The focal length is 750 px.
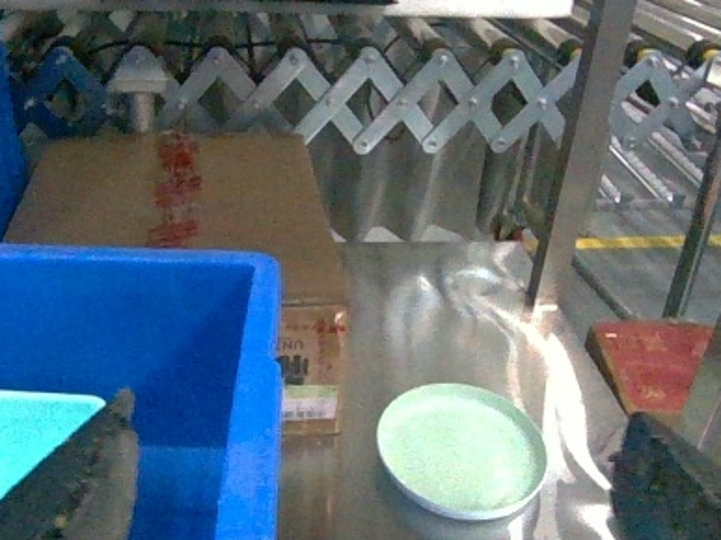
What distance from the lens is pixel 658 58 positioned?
1.187 m

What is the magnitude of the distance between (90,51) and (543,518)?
88.1 centimetres

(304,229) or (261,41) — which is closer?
(304,229)

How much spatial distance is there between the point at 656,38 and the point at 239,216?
81.2 cm

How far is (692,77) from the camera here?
121.1cm

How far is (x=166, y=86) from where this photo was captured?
108.7cm

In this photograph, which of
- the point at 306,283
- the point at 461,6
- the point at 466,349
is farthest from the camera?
the point at 461,6

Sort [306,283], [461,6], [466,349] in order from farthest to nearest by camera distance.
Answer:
[461,6] > [466,349] > [306,283]

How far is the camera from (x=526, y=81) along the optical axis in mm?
1153

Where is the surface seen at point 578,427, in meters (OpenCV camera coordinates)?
(0.251, 0.183, 0.889)

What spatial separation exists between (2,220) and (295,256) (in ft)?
1.188

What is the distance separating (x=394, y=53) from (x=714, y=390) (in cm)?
69.0

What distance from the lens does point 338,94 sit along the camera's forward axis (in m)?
1.140

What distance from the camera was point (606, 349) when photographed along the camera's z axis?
1118 millimetres

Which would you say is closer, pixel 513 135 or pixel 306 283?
pixel 306 283

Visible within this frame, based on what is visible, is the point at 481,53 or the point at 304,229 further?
the point at 481,53

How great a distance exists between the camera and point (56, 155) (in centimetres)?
100.6

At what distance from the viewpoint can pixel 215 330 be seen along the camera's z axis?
51.2cm

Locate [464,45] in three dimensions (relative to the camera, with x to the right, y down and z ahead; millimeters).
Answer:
(161, -351, 1174)

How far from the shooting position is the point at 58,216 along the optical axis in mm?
875

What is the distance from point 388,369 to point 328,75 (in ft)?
1.547

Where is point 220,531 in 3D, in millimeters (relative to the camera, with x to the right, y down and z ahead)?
(-59, 109, 309)

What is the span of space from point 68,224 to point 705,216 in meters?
1.017
